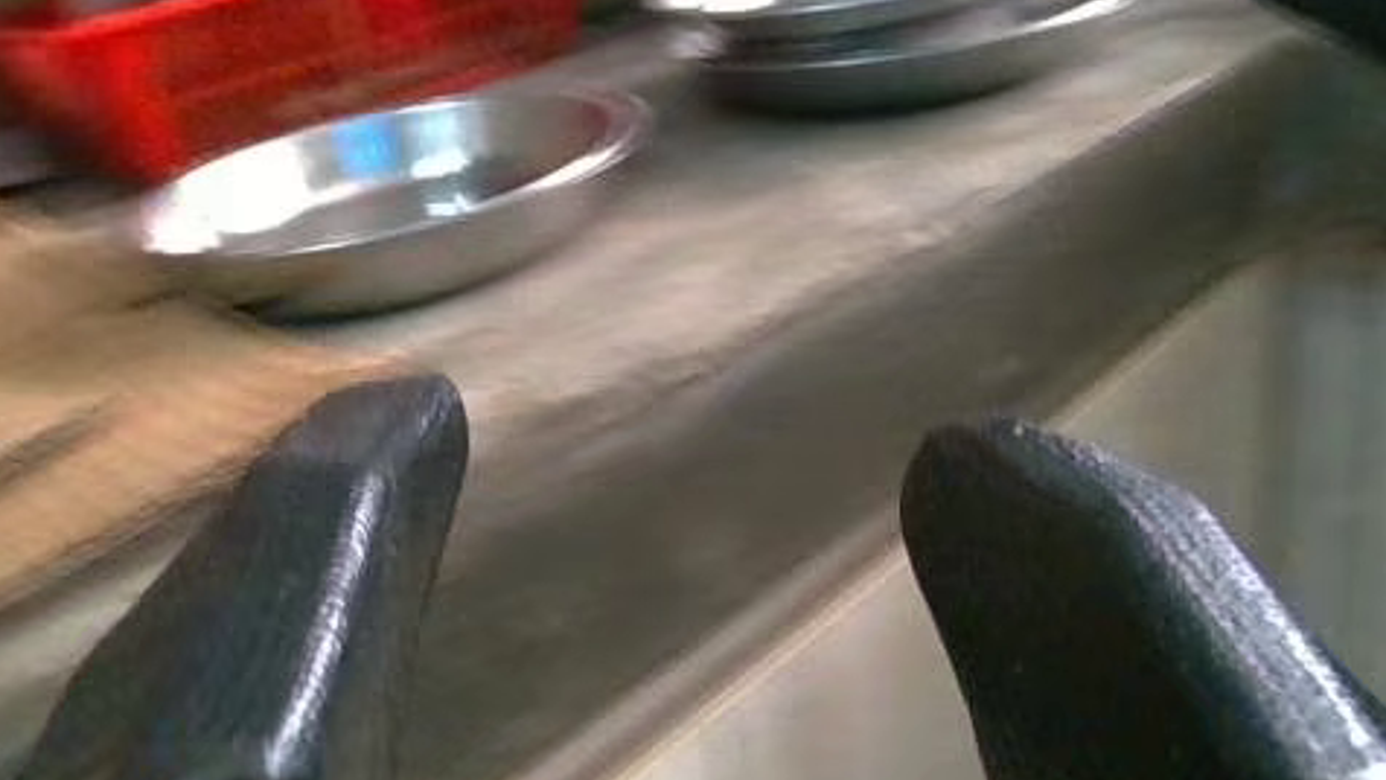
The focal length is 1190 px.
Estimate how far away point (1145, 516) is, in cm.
7.4
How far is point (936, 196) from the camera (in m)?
0.35
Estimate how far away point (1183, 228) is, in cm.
41.6
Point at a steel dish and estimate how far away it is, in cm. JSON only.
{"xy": [371, 193], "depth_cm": 44.2}
